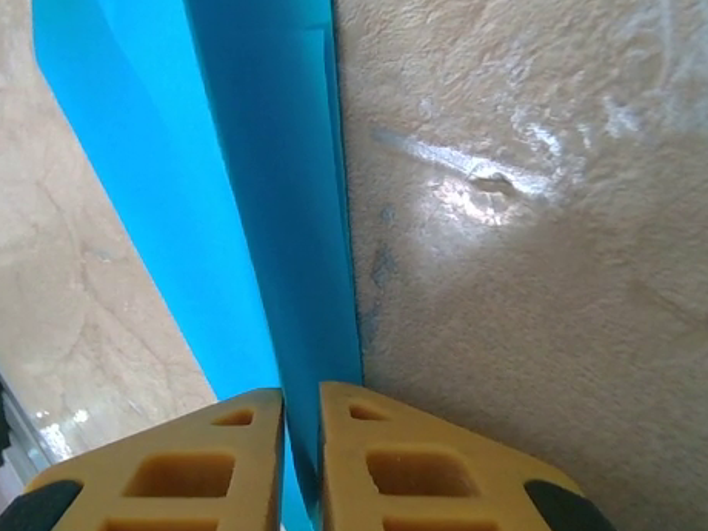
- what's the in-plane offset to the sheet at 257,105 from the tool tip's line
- Left: 7mm, up: 44mm
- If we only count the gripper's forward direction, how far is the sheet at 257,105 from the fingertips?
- 15mm
